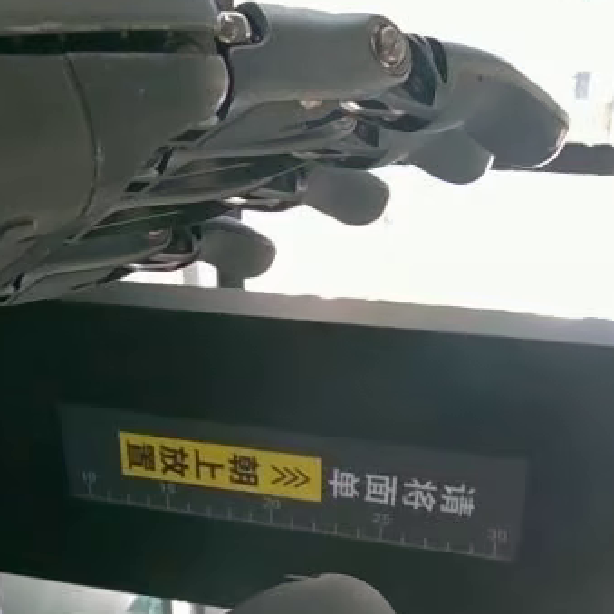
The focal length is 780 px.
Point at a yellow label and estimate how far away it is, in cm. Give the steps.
Position in the image: (238, 470)
Edge pixels: (119, 453), (320, 480)
Apparent span = √((320 − 119)² + (480 − 453)²) = 203 px
Real span ≈ 8.5 cm
Depth = focal length × real span ÷ apparent span = 780 × 8.5 ÷ 203 = 32.7 cm
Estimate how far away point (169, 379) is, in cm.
30.5
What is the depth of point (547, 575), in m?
0.30
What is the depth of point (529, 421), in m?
0.28
